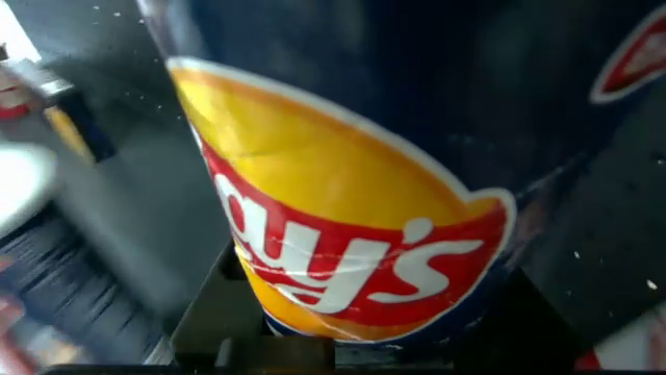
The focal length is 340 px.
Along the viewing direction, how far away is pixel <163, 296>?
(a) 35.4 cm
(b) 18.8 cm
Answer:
a
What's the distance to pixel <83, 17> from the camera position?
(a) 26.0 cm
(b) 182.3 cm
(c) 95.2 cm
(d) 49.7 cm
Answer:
d
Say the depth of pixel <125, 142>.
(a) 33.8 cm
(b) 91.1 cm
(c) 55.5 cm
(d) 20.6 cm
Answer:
c
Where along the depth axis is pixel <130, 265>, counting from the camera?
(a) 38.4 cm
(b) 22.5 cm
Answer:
a
